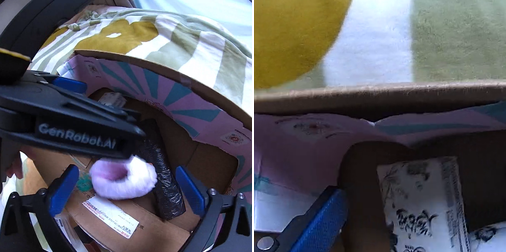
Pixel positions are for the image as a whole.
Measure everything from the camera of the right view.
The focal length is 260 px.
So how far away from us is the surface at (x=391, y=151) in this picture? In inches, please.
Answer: Approximately 6.8 in
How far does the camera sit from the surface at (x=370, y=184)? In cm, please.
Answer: Approximately 17.2 cm
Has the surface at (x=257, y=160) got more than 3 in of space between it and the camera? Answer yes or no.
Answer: Yes
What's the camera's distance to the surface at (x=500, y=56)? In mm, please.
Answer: Approximately 150 mm
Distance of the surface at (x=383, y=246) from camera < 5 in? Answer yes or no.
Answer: No
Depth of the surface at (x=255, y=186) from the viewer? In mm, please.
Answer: Approximately 114 mm
